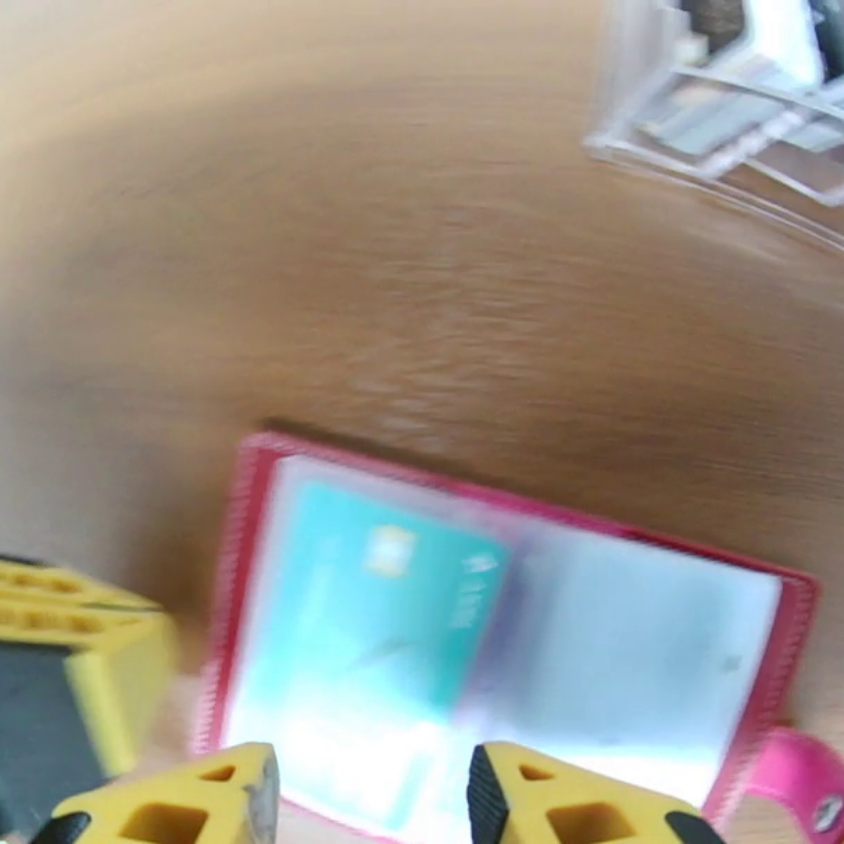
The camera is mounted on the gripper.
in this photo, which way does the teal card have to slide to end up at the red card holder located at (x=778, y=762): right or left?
right
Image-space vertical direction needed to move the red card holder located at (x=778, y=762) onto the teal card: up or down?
up
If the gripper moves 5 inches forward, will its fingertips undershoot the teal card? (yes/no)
no
